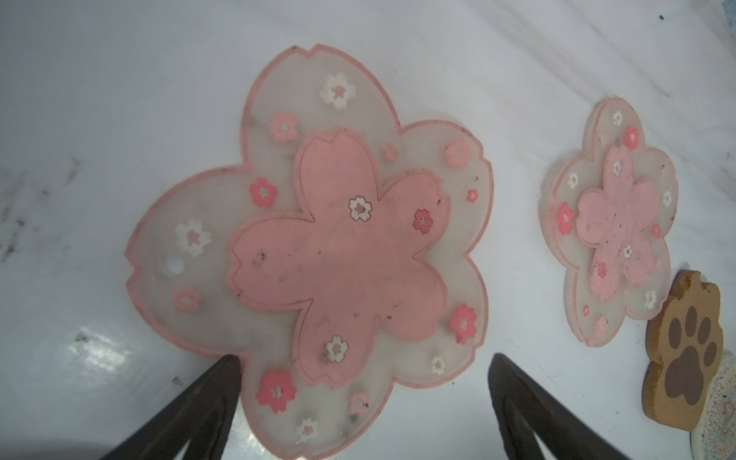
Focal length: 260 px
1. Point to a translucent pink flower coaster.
338,246
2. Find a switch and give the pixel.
not in view
